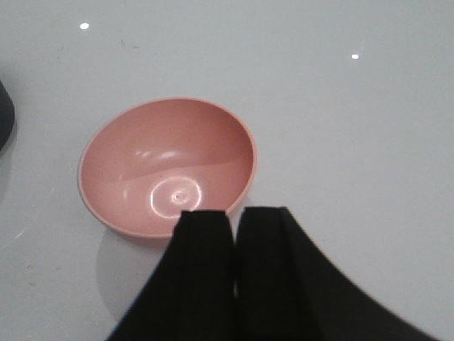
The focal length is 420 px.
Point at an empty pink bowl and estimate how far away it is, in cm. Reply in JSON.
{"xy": [169, 166], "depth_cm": 36.8}
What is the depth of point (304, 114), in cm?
42.8
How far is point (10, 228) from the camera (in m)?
0.35
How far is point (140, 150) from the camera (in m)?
0.36
